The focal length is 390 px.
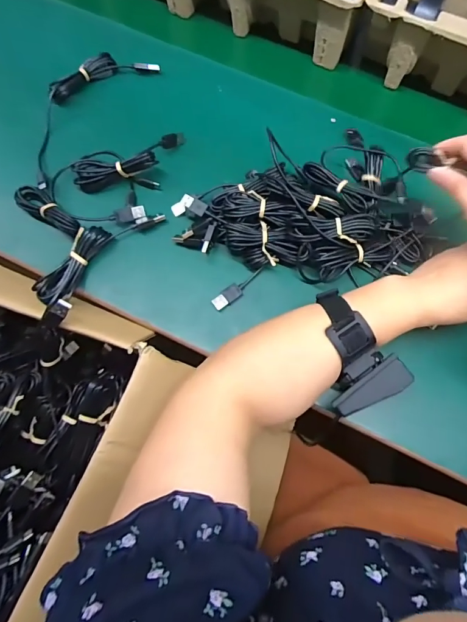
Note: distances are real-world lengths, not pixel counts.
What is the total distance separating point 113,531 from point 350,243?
0.295 m

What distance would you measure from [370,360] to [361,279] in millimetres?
99

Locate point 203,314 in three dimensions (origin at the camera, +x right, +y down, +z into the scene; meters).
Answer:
(-0.027, -0.001, 0.396)

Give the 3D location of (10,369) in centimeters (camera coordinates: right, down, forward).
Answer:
(-25.0, 5.8, 49.5)

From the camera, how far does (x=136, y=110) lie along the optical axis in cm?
51.3

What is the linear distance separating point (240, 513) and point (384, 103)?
516mm

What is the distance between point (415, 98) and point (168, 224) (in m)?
0.384

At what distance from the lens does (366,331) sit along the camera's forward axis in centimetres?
32.8

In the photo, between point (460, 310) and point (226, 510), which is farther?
point (460, 310)

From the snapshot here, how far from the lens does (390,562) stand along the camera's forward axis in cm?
27.2

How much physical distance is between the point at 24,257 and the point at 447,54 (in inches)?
25.69

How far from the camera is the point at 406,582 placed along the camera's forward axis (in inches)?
10.20

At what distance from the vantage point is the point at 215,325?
39.9 centimetres

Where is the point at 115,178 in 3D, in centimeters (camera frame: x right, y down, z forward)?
(-12.9, -15.0, 43.1)

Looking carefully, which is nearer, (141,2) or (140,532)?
(140,532)

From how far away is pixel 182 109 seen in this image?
0.458m

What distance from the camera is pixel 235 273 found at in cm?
40.5

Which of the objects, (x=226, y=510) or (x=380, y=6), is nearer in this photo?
(x=226, y=510)

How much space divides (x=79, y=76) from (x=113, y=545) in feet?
1.618

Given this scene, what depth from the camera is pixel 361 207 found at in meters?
0.383

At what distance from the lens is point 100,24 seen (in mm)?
524

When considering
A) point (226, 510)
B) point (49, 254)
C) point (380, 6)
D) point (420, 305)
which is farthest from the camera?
point (49, 254)

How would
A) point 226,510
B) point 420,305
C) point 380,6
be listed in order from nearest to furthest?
point 226,510, point 420,305, point 380,6
